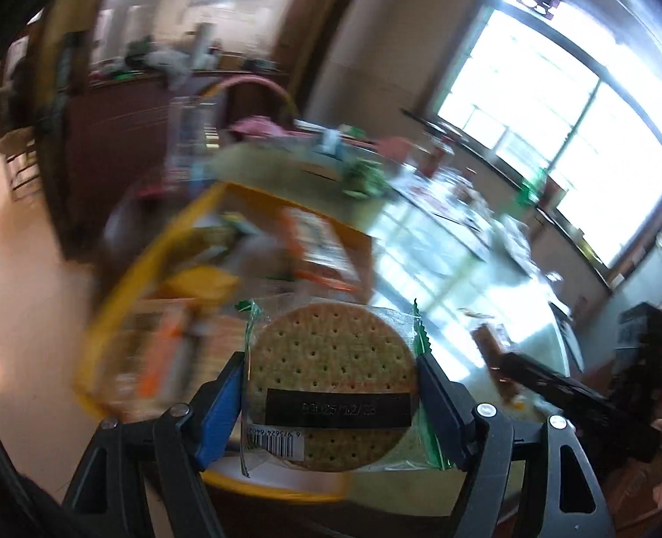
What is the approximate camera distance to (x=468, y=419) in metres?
0.068

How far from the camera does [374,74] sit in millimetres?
1489

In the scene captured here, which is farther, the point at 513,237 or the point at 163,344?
the point at 513,237

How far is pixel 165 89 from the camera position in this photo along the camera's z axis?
2.705 feet

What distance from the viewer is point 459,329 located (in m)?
0.390

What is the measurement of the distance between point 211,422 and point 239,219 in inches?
10.41

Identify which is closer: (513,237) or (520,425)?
(520,425)

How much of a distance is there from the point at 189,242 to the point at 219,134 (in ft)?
1.786

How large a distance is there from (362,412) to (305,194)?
0.428m

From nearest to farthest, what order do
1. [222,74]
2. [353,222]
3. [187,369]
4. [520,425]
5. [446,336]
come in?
[520,425], [187,369], [446,336], [353,222], [222,74]

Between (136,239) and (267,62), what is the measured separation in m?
1.480

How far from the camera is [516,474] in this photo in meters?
0.240

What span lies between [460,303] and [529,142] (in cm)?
159.8

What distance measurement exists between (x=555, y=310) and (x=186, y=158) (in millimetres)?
1069

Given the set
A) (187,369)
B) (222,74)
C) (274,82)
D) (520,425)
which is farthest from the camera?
(274,82)

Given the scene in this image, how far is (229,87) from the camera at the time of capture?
109.5 centimetres

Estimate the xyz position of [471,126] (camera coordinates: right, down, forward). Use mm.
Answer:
(920, -953, 1420)

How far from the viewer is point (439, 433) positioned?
0.079m

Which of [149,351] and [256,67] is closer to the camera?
[149,351]

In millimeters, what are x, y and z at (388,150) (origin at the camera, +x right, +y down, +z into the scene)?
(187, -393, 810)

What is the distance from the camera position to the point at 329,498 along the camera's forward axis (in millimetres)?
135

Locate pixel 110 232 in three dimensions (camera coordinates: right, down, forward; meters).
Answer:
(-0.322, -0.059, 0.293)

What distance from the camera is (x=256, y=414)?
3.65 inches
